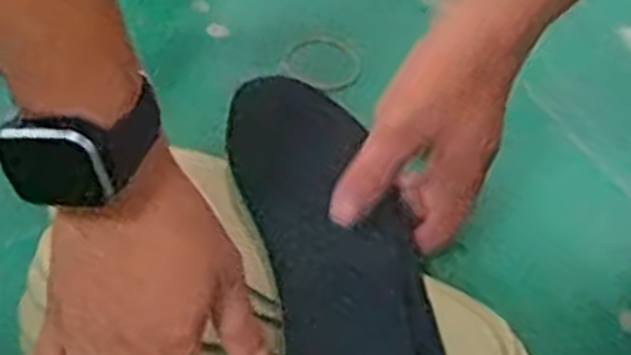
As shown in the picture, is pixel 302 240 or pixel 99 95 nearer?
pixel 99 95

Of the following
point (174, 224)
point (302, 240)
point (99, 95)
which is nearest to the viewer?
point (99, 95)

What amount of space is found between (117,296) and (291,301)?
0.107m

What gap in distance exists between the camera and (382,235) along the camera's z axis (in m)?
0.492

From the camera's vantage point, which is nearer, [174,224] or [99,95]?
[99,95]

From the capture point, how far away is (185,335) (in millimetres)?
402

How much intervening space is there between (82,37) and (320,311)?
0.207 metres

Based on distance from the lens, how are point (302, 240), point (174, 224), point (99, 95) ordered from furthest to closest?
point (302, 240)
point (174, 224)
point (99, 95)

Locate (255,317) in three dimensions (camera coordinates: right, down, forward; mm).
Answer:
(-28, 65, 435)

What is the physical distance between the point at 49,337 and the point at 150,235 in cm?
7.8

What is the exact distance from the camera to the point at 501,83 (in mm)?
449

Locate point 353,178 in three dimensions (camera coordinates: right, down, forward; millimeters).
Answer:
(18, 0, 468)

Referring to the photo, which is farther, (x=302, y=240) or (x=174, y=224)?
(x=302, y=240)

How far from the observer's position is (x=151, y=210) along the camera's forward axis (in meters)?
0.390

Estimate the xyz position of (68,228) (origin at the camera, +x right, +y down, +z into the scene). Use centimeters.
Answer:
(-11.1, 2.4, 40.9)

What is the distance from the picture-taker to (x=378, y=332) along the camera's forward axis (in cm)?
46.9

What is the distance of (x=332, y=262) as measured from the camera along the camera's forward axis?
0.483m

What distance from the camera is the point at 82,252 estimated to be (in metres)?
0.406

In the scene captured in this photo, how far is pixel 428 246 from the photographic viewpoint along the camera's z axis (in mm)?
534

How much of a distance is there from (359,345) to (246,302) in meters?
0.067

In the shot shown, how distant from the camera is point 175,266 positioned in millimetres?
393

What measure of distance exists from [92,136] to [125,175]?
0.079ft
